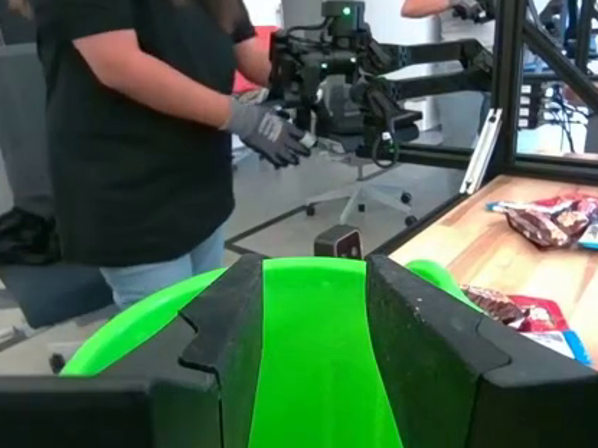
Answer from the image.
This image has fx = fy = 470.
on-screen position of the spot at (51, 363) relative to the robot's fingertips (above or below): Below.
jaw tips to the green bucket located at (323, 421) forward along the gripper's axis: 93 millimeters.
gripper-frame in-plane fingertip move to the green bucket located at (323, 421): Right 12 millimeters, then down 139 millimeters.
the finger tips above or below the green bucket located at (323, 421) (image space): Above.
